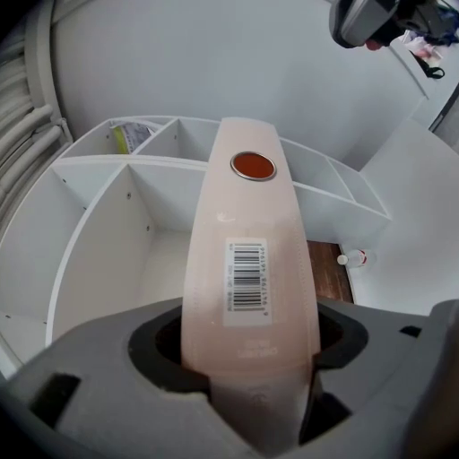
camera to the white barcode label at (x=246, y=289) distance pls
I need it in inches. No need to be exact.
3 inches
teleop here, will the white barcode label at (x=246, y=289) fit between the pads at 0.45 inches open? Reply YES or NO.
NO
